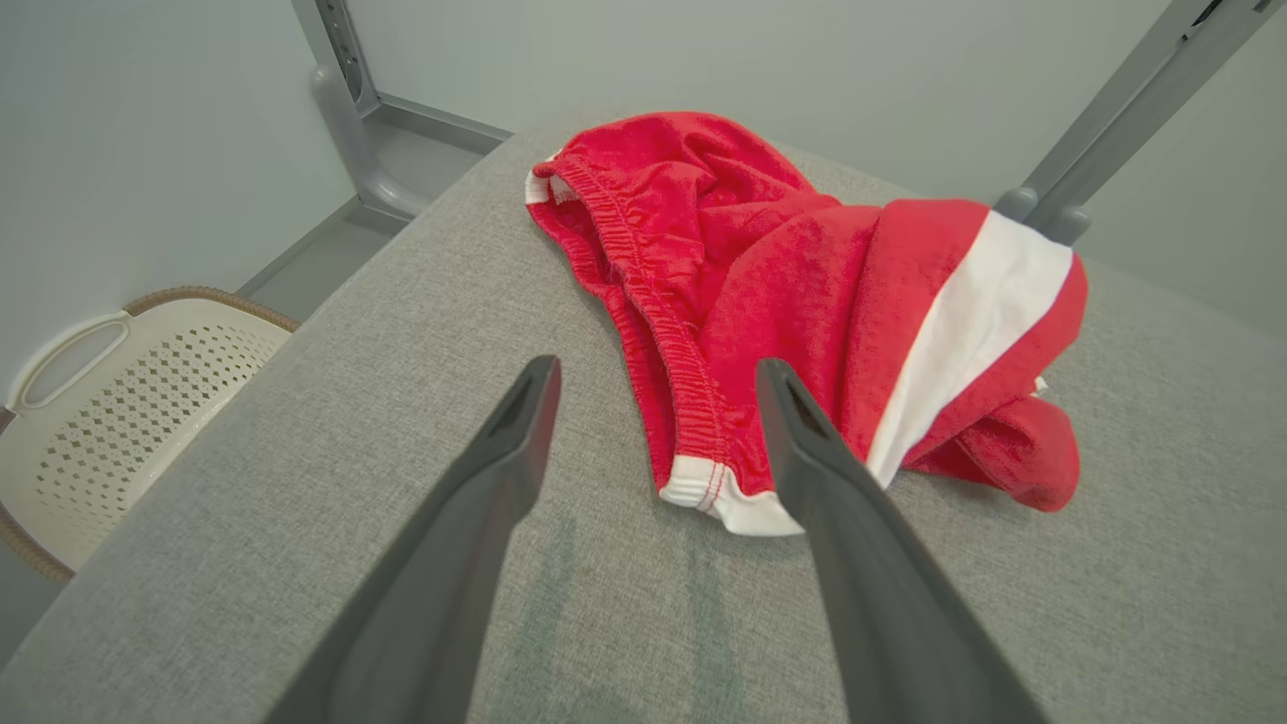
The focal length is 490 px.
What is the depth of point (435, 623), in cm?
5.8
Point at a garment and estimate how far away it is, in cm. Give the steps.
Position in the image: (913, 298)
Endpoints: (614, 323), (1080, 323)
Size in pixels = 1080 - 614 = 466 px
Real size ≈ 17.4 cm
Depth = focal length × real size / size in pixels = 490 × 17.4 / 466 = 18.3 cm
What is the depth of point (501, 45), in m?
0.684
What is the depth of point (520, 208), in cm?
29.2
